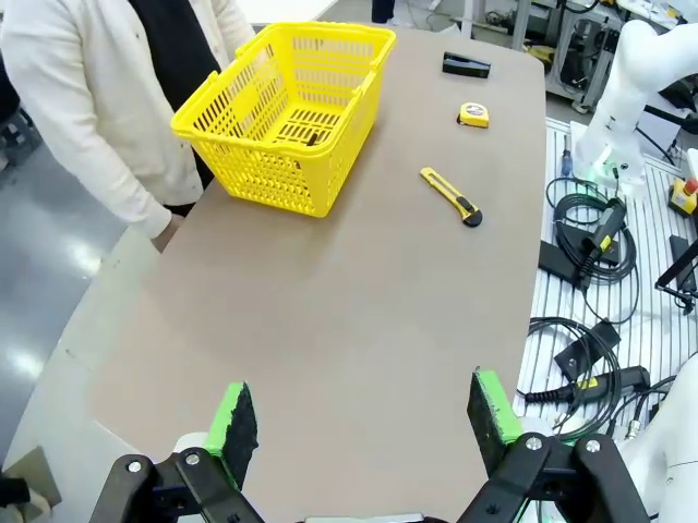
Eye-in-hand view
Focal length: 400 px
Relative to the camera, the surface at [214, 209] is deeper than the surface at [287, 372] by 0.148 m.
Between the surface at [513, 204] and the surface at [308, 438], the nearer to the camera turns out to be the surface at [308, 438].
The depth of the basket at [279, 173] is 0.550 m.
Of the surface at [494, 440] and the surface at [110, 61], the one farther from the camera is the surface at [110, 61].
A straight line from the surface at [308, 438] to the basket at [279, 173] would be 0.365 m long.
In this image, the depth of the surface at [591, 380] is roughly 0.584 m.
